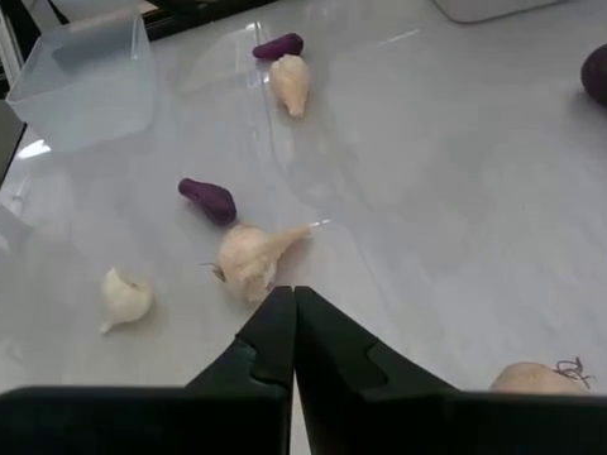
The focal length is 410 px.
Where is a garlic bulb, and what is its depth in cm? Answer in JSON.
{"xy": [251, 250], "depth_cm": 23.4}
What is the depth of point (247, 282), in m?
0.232
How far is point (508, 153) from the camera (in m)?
0.285
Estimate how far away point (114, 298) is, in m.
0.246
